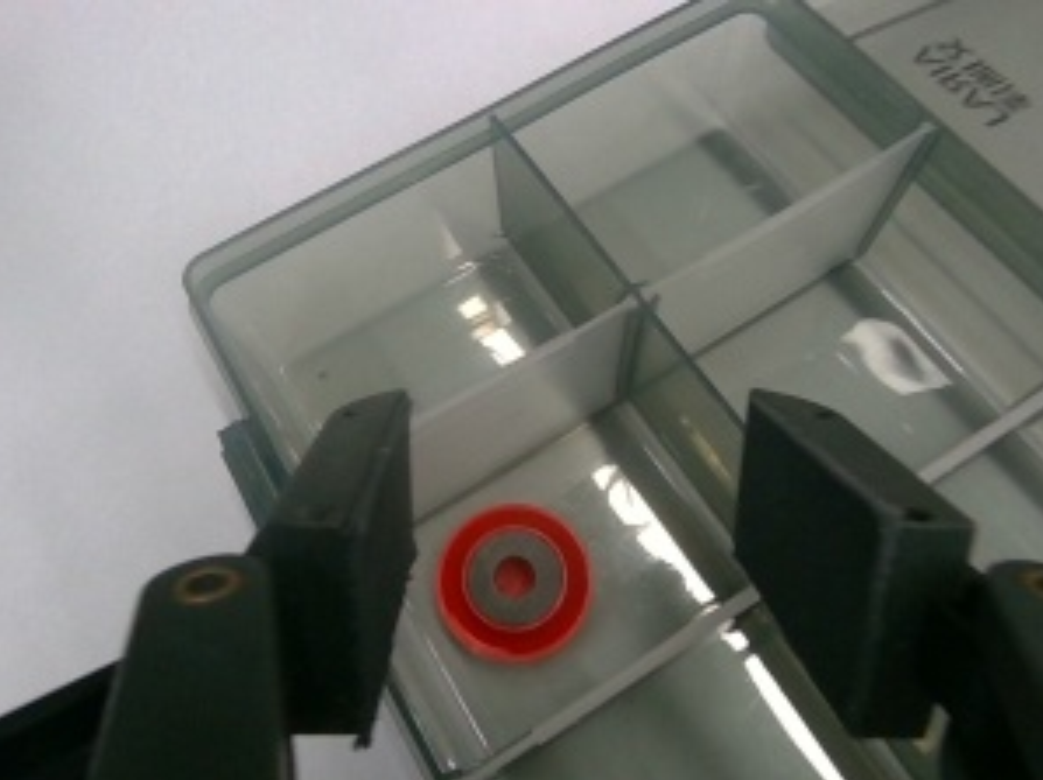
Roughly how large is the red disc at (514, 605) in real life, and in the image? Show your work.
Real size ≈ 2.8 cm
Edges: (514, 505), (514, 659)
Size in pixels = 659 − 505 = 154 px
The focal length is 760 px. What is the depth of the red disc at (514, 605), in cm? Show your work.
Distance = focal length × real size / size in pixels = 760 × 2.8 / 154 = 13.8 cm
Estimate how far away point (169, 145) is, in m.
0.196
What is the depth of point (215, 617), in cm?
6.3
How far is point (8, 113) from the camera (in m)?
0.204
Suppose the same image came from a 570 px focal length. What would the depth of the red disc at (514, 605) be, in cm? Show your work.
Distance = focal length × real size / size in pixels = 570 × 2.8 / 154 = 10.4 cm
